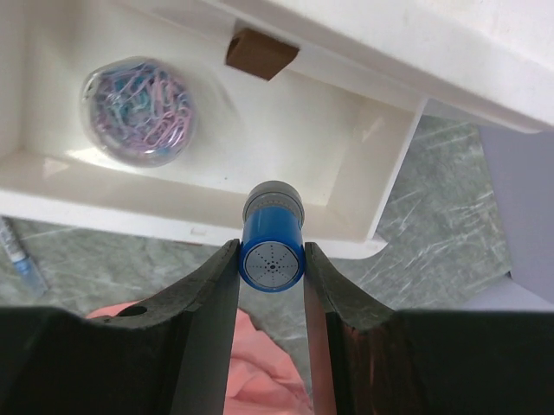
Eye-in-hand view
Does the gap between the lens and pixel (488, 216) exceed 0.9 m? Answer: no
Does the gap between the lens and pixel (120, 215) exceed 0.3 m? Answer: no
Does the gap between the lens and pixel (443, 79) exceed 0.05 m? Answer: yes
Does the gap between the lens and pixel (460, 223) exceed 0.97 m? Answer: no
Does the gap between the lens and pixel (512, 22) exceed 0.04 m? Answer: yes
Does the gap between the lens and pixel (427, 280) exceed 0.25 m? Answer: yes
